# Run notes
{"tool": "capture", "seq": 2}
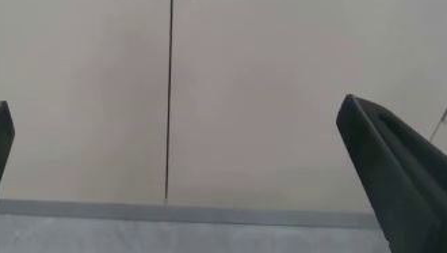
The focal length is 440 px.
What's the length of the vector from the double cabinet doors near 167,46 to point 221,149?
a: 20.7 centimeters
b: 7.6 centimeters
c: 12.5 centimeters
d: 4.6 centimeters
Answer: a
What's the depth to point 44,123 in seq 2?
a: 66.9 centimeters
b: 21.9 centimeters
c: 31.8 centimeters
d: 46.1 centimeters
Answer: a
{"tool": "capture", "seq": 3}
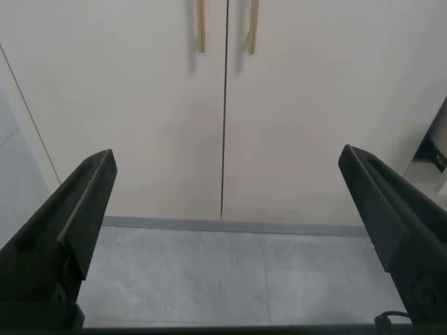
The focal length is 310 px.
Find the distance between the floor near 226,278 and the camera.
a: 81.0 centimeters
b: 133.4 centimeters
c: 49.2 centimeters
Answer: a
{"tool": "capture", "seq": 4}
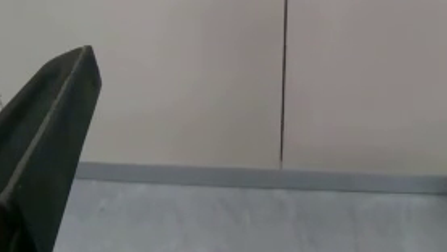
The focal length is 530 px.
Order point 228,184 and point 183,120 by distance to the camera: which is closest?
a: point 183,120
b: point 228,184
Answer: a
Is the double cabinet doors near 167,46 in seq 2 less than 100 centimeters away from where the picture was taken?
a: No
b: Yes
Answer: b
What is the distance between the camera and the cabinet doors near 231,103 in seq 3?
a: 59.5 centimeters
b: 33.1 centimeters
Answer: a
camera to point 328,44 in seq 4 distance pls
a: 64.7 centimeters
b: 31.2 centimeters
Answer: a
